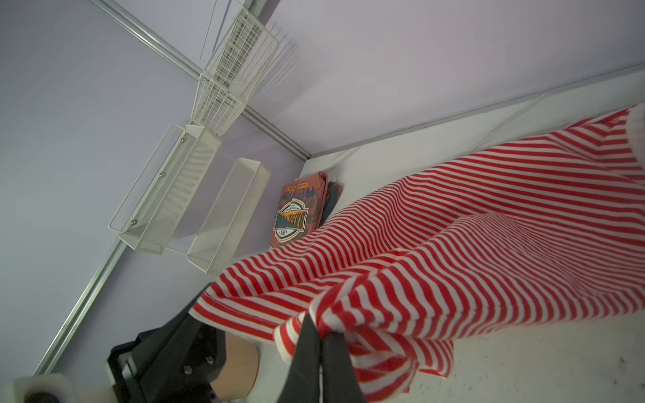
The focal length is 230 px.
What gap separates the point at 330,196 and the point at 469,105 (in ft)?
1.161

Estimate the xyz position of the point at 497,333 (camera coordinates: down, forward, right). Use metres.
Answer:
(0.150, 0.261, 0.206)

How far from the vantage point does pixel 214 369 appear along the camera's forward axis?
0.665 feet

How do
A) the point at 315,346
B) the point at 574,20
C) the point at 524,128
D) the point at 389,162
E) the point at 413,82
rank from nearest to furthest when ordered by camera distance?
1. the point at 315,346
2. the point at 574,20
3. the point at 524,128
4. the point at 413,82
5. the point at 389,162

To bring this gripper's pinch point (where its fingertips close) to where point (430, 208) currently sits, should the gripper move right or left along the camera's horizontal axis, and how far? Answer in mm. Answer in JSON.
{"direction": "right", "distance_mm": 151}

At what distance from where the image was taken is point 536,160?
0.842 ft

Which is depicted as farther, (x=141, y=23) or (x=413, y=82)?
(x=141, y=23)

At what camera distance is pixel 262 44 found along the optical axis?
474 mm

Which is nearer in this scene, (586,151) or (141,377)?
(141,377)

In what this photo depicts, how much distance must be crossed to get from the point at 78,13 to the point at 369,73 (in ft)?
2.471

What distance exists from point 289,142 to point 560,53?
2.383ft

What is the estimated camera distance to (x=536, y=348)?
0.235 metres

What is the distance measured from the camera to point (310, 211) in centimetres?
60.8

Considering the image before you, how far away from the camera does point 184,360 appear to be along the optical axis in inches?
7.22

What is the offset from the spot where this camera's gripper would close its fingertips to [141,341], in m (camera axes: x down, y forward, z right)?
(0.077, 0.116, -0.164)

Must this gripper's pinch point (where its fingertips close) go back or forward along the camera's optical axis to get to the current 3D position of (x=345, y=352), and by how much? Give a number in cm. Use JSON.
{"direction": "back", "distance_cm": 2.4}

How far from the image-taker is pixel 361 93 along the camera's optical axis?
51.9 cm

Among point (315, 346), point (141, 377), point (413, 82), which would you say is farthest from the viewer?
point (413, 82)

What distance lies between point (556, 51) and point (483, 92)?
9.9cm

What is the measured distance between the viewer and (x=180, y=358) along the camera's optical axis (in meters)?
0.178

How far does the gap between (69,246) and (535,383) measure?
899 millimetres

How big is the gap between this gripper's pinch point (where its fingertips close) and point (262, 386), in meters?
0.574

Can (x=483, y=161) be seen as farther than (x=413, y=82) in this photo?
No

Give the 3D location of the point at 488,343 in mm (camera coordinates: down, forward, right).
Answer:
(161, 263, 197)

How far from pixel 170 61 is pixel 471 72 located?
0.786m

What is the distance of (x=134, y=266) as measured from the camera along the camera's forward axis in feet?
2.076

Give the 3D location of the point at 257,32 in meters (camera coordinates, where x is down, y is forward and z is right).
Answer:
(-0.306, 0.455, -0.124)
